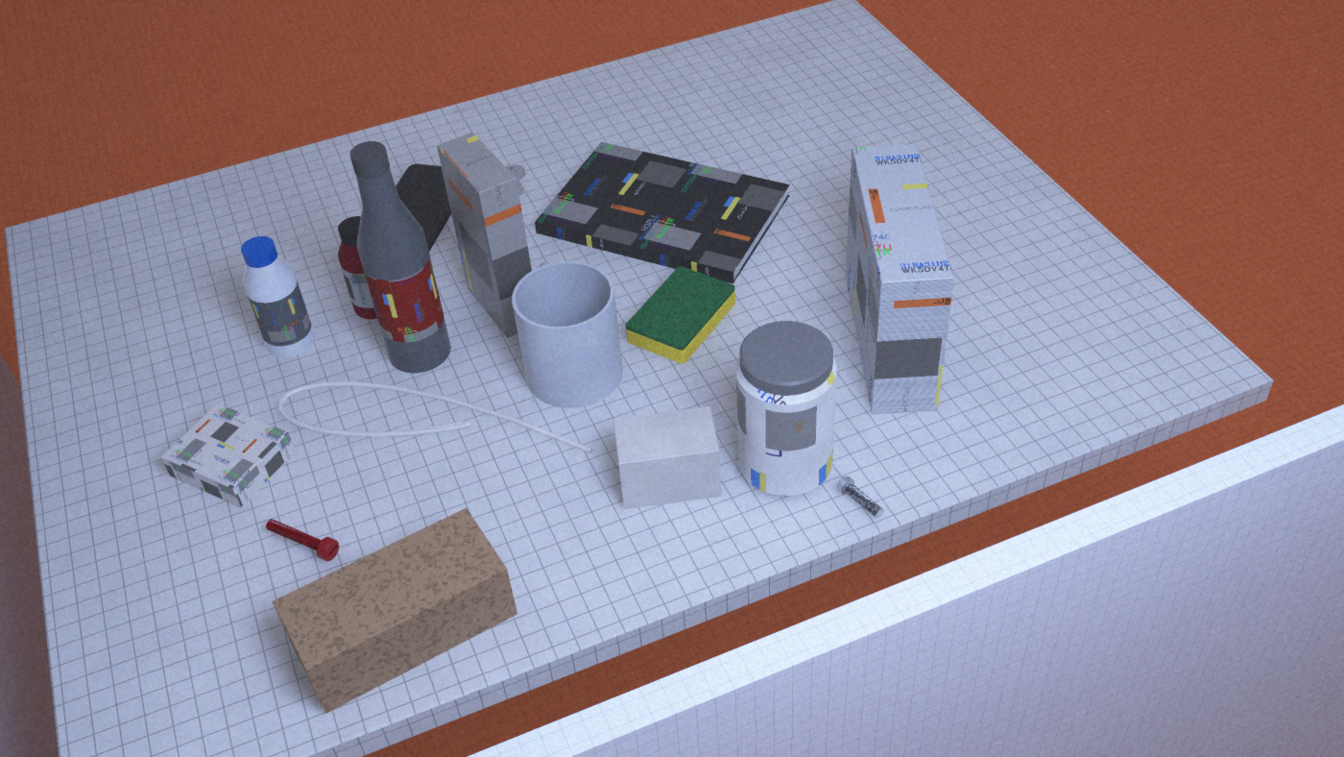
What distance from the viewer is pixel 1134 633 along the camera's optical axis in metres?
0.756

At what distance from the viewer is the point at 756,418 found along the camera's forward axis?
1055 millimetres

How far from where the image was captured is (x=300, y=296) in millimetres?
1248

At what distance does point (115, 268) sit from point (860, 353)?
30.68 inches

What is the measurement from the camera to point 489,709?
6.080 ft

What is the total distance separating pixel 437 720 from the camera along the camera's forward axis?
1005 millimetres

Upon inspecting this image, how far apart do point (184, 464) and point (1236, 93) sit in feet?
7.966

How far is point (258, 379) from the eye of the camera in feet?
4.109

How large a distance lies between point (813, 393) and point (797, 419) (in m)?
0.026

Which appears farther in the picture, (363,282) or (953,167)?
(953,167)

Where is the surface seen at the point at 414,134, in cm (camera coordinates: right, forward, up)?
(-29.8, 153.0, 28.2)

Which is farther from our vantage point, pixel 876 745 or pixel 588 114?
pixel 588 114

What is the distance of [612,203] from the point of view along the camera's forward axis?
1393 millimetres

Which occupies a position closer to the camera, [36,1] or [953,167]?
[953,167]

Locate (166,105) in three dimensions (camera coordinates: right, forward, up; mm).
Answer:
(-1153, 3016, 623)

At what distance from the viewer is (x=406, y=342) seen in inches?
48.00

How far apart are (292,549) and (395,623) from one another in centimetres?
17.9
